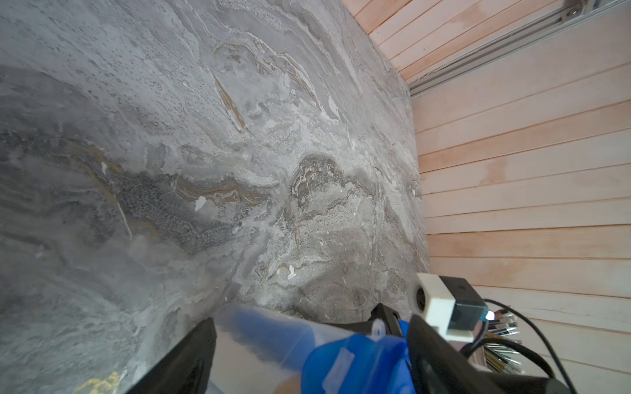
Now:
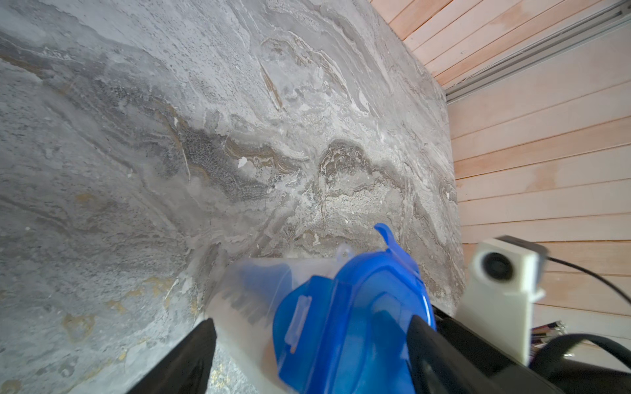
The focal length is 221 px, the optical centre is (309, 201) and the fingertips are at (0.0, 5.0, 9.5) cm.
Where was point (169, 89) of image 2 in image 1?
[90, 125]
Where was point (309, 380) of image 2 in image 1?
out of view
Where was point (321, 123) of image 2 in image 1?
[290, 139]
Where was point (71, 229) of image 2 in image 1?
out of view
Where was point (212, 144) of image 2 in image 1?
[159, 189]
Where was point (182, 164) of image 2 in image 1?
[119, 223]
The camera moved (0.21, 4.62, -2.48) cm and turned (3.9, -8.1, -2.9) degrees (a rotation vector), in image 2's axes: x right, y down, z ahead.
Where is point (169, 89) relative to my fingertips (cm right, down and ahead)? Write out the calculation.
Match in image 1: (90, 125)
Lens distortion: small, but non-square pixels can throw off triangulation
Depth ≈ 18.5 cm
Right of the camera ≈ -11.7 cm
Down from the camera ≈ -8.8 cm
Offset = (right, down, depth) - fingertips = (-11.7, -8.8, 18.5) - (0.0, 5.0, 9.5) = (-11.7, -13.8, 9.0) cm
Between the fingers? no
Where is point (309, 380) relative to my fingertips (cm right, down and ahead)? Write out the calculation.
Match in image 1: out of view, so can't triangulate
Depth ≈ 8.1 cm
Right of the camera ≈ 0.0 cm
Down from the camera ≈ 6.2 cm
Offset = (right, down, depth) - fingertips = (0.0, 6.2, 8.1) - (0.0, 5.0, 9.5) = (0.0, 1.2, -1.4) cm
Between the fingers? yes
